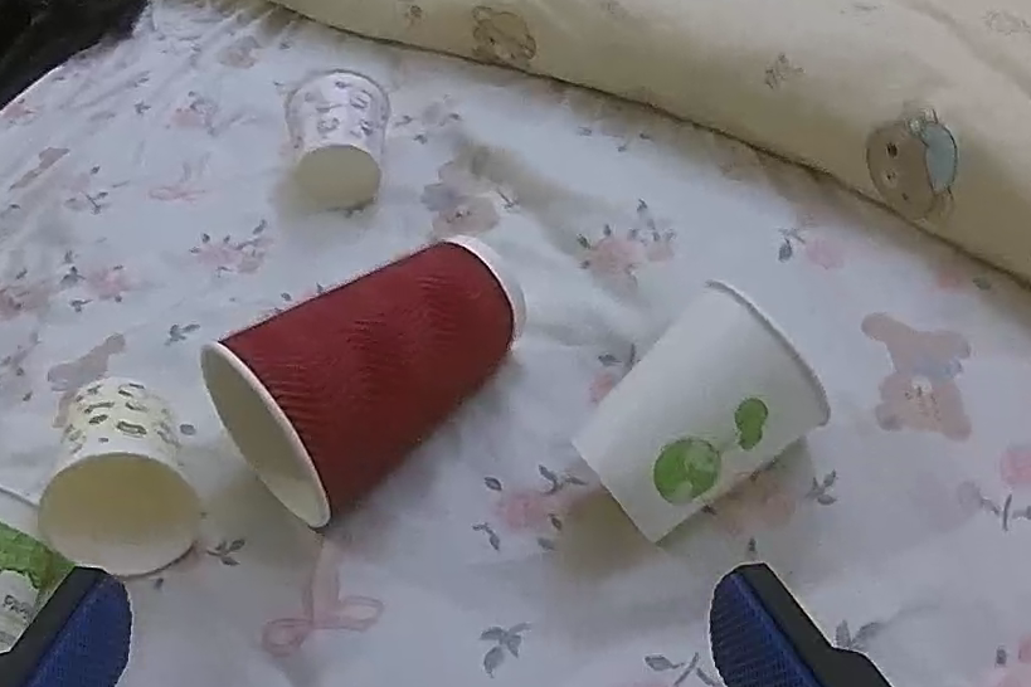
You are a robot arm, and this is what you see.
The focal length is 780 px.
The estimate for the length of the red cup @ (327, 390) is 13.9 cm.
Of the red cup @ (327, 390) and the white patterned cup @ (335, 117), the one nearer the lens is the red cup.
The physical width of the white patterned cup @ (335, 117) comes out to 5.8 cm.
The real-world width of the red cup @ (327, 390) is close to 7.4 cm.
